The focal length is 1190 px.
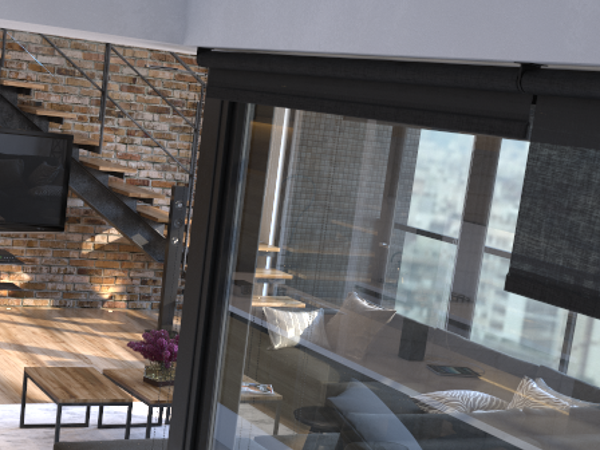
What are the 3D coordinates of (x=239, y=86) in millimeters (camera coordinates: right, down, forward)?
(-146, -327, 2878)

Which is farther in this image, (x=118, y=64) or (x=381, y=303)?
(x=118, y=64)

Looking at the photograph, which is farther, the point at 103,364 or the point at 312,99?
the point at 103,364

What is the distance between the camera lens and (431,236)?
235cm

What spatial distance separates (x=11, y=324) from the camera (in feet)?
30.0

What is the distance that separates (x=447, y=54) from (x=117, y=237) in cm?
842

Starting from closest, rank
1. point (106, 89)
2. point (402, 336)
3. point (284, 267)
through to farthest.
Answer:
point (402, 336) → point (284, 267) → point (106, 89)

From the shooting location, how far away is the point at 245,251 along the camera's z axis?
3016 mm

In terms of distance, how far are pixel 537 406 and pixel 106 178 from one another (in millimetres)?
7810

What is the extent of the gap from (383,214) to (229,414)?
0.83 metres

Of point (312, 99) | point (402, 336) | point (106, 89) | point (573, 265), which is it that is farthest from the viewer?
point (106, 89)

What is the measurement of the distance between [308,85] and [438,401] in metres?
0.75

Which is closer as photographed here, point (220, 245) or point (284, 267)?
point (284, 267)

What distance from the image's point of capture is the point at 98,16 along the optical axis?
289cm

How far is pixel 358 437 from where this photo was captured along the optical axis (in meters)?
2.52

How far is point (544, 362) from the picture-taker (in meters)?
2.05

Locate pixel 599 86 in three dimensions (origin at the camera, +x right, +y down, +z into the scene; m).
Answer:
(0.44, -0.20, 1.79)

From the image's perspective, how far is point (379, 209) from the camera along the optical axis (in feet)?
8.24

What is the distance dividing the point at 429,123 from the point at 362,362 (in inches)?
23.0

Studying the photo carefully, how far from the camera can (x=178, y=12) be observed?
118 inches

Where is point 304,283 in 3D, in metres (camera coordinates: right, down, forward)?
(0.01, 0.14, 2.75)

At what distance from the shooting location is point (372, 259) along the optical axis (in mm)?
2519

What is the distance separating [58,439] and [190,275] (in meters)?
3.02
